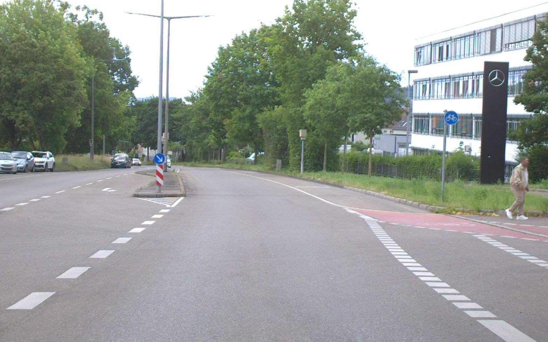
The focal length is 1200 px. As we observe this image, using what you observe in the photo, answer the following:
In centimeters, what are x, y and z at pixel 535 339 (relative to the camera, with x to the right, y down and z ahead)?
(217, 138, 1000)

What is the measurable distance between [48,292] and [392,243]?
9.47m

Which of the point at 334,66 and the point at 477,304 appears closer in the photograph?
the point at 477,304

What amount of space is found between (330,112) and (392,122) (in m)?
8.92

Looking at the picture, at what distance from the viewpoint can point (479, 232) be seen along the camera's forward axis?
25.0 metres

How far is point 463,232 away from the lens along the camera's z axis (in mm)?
25104

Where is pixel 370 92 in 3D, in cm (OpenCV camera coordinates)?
(470, -381, 5872)

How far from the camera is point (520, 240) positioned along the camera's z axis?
22.6 meters

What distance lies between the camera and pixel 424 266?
1671 cm

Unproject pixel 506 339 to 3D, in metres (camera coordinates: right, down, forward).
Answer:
(1.91, 1.38, 9.90)

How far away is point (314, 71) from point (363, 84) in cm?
2033

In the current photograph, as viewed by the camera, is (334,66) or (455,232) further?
(334,66)

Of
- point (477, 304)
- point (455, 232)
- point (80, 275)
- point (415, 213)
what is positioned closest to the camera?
point (477, 304)

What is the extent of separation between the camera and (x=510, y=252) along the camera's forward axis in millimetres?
19460

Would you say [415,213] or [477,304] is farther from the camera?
[415,213]

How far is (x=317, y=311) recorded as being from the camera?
11.7m

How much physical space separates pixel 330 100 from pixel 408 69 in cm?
863

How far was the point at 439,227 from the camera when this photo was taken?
26.4 meters

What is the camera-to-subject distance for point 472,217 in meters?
30.7

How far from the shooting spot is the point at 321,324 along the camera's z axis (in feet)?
35.2

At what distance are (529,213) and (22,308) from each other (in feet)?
67.0

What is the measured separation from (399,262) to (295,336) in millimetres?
7443

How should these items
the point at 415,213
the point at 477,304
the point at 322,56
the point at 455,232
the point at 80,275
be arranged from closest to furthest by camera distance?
the point at 477,304 → the point at 80,275 → the point at 455,232 → the point at 415,213 → the point at 322,56
